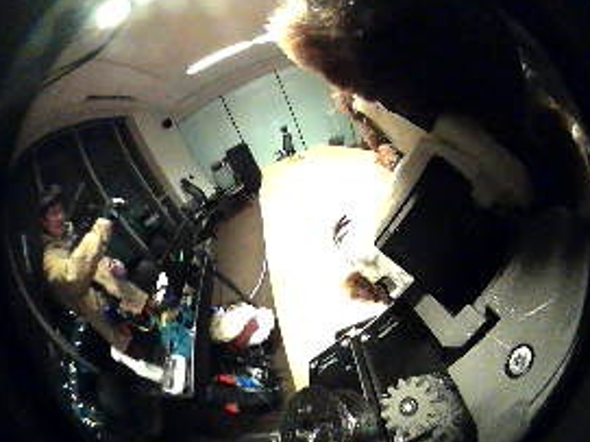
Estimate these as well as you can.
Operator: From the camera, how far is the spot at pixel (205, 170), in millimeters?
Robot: 4665 millimeters
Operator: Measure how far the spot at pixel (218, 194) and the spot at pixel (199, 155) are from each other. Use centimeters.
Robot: 182.1 centimeters
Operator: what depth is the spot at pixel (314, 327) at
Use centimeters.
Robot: 52.0 centimeters
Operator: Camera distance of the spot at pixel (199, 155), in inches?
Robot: 173.0 inches
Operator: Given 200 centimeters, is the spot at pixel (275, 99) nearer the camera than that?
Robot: no
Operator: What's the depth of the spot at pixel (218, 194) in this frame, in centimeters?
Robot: 377.6 centimeters
